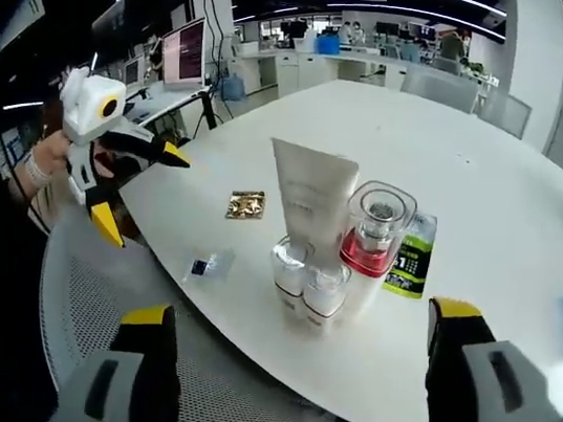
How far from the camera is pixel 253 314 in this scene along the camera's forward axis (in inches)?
9.36

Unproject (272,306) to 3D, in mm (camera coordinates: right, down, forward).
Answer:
(-13, 112, 243)

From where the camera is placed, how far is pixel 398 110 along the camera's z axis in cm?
65.9

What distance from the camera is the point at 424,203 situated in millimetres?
328

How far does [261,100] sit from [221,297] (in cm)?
344.6

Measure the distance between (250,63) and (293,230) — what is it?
3894 mm

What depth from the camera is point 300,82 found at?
8.572ft

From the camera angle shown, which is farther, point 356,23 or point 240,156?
point 356,23

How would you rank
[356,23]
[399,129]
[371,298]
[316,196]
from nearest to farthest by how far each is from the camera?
[316,196] < [371,298] < [399,129] < [356,23]

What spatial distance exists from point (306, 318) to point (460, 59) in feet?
14.156

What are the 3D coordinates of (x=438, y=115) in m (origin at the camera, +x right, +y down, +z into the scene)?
(0.594, -0.368, 0.629)

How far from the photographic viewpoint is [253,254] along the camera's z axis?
30.0cm

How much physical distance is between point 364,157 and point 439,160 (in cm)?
19.6

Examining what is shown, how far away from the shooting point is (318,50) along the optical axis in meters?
2.315

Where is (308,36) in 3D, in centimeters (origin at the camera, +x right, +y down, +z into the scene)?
(29.7, -228.5, 220.4)

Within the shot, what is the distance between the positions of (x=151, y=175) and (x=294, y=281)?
50.6 cm

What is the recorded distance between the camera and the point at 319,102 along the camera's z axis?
0.740 m

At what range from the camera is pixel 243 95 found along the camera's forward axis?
3301 mm

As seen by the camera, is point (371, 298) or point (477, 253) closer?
point (371, 298)

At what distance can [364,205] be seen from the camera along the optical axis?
120 mm

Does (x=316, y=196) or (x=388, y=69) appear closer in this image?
(x=316, y=196)

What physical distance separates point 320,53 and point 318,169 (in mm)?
2927

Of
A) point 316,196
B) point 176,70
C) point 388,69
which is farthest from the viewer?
point 388,69
